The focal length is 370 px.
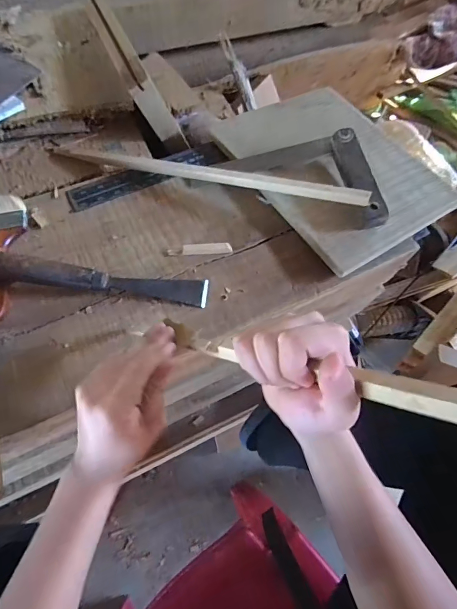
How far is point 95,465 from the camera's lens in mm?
315

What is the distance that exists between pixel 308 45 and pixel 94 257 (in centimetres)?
101.5

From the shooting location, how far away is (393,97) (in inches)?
52.60

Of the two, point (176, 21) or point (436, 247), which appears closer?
point (176, 21)

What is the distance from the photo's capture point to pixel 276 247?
492mm

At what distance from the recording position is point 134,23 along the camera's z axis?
2.639ft

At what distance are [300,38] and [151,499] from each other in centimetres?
130.8

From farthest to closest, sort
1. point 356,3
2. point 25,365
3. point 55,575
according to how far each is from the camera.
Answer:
point 356,3 > point 25,365 > point 55,575

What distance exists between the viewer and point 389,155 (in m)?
0.539

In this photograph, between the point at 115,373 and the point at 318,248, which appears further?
the point at 318,248

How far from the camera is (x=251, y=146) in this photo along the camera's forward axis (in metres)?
0.548

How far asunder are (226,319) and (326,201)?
0.694ft

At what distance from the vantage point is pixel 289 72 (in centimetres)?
96.9

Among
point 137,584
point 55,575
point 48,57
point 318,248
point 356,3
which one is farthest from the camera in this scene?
point 356,3

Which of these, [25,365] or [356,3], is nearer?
[25,365]

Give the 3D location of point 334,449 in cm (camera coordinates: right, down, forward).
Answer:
(8.2, 11.2, 29.2)

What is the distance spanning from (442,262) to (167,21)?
874 mm

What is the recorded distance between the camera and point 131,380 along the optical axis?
31.6 cm

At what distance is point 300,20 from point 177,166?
2.526 feet

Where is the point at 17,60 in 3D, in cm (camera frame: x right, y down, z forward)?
(-31.7, -36.7, 53.0)

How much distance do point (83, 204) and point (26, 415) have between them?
28.1 centimetres

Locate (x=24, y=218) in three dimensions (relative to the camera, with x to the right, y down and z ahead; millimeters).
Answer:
(-268, -114, 474)

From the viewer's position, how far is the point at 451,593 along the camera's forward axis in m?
0.312
